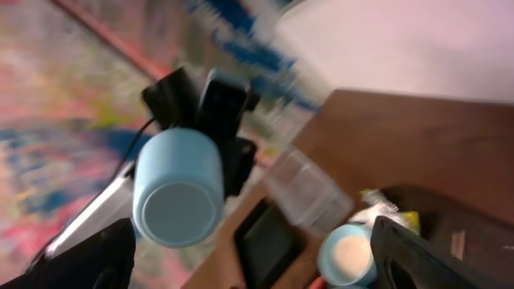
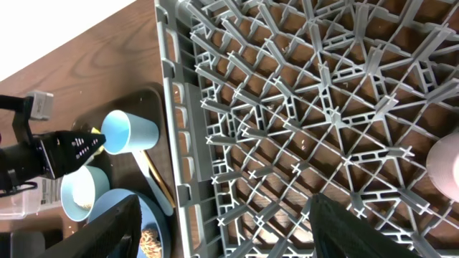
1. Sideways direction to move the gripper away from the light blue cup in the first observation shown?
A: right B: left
A
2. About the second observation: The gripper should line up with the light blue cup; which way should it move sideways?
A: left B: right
A
